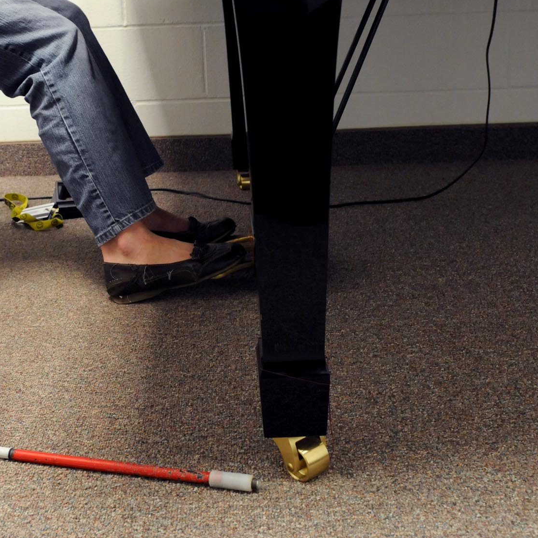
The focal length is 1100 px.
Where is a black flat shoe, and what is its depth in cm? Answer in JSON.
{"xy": [172, 272], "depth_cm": 198.9}
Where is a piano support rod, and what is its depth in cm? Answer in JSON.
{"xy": [374, 23], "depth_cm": 212.3}
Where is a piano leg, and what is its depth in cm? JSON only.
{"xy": [290, 202], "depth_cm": 138.2}
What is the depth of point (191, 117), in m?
2.928
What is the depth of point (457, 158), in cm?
290.8
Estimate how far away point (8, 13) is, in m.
1.918
